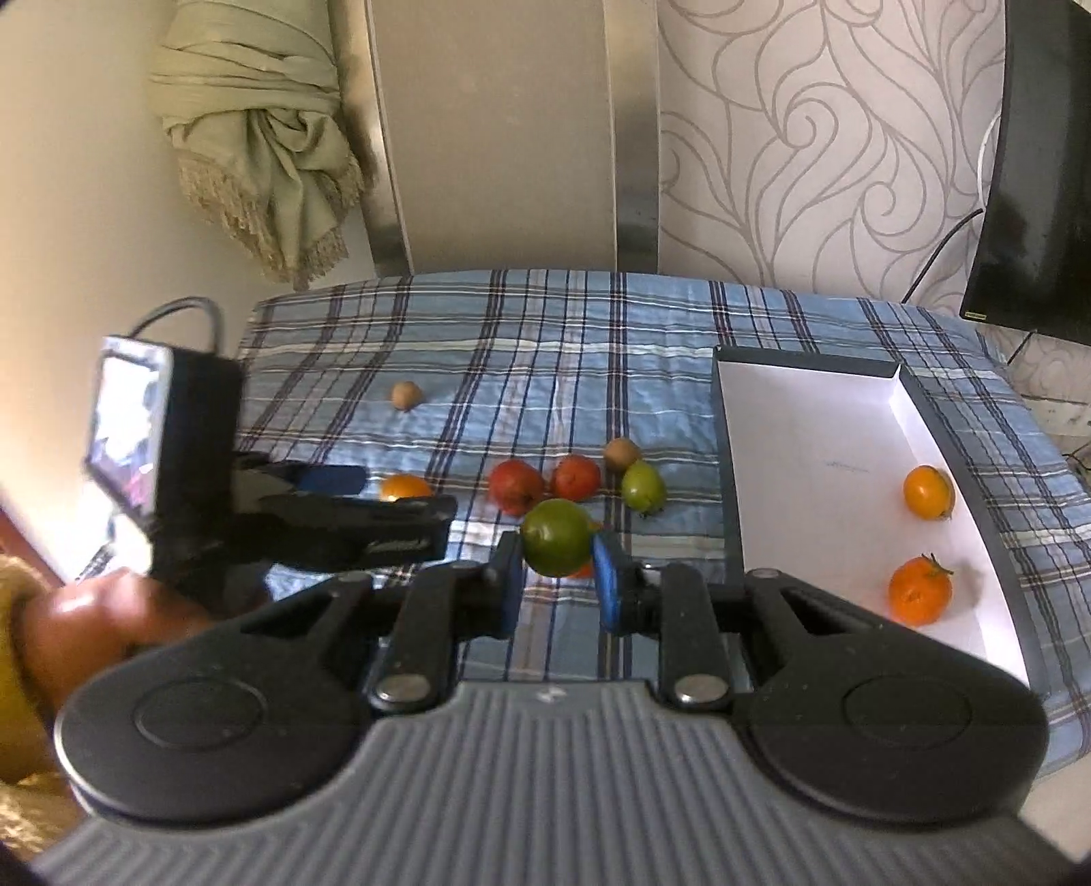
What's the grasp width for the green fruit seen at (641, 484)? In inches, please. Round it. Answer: 1 in
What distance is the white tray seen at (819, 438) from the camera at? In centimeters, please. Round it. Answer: 34 cm
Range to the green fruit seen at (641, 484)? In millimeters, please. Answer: 303 mm
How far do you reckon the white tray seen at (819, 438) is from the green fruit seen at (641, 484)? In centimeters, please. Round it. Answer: 15 cm
